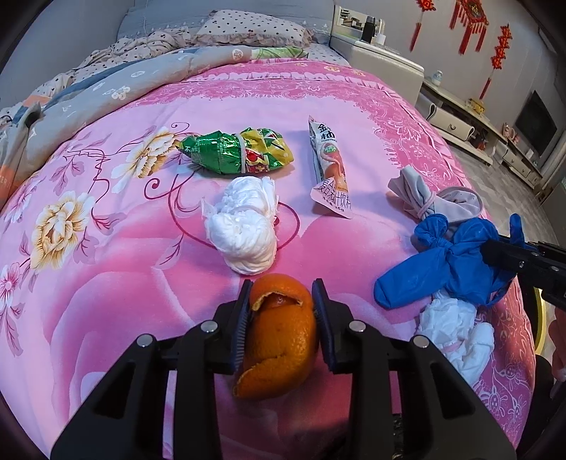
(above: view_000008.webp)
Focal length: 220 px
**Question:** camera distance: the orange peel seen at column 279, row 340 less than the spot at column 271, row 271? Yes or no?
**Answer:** Yes.

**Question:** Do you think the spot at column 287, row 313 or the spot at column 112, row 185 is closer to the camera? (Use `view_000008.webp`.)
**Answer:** The spot at column 287, row 313.

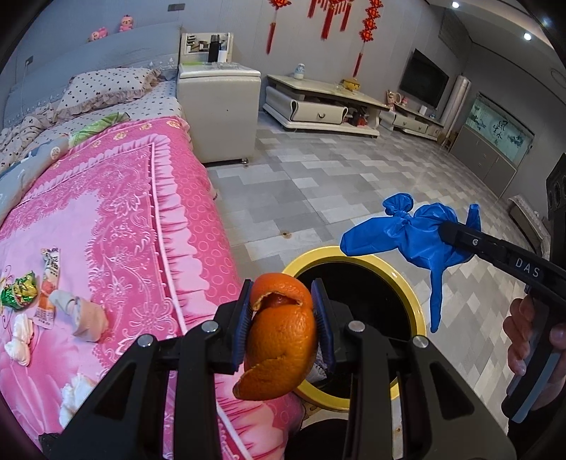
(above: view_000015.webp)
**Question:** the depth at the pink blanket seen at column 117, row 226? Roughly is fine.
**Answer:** 0.26 metres.

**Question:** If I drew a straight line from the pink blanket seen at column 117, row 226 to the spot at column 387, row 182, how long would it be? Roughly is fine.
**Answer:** 1.75 metres.

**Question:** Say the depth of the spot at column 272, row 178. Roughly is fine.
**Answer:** 1.30 metres.

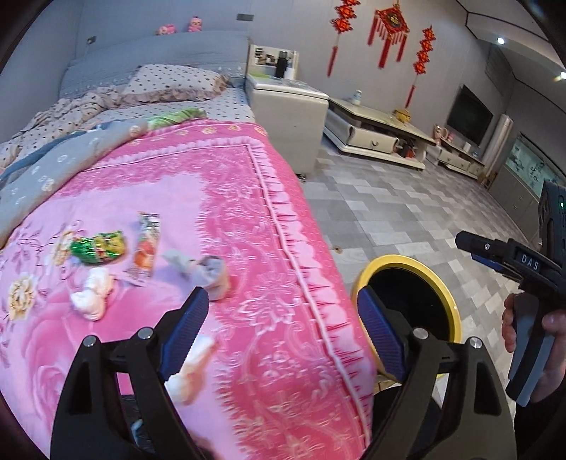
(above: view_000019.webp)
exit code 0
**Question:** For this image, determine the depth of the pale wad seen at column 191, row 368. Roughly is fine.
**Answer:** 0.17 metres.

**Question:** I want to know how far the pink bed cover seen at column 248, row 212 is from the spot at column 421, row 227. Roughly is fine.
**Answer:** 1.47 metres.

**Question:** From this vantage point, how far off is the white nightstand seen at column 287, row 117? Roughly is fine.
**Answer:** 1.13 metres.

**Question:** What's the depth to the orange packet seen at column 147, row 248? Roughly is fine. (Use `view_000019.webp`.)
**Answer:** 0.27 metres.

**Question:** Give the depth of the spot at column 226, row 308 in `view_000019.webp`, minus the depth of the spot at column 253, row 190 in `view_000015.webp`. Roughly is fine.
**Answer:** -0.95 metres.

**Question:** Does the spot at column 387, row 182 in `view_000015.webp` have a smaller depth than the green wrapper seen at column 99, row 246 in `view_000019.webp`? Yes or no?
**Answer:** No.

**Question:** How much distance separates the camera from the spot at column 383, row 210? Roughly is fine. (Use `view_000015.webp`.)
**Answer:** 1.30 metres.

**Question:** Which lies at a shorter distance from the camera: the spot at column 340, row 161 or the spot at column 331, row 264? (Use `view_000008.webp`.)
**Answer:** The spot at column 331, row 264.

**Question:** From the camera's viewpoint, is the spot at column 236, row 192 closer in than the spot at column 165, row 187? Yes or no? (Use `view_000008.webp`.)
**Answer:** Yes.

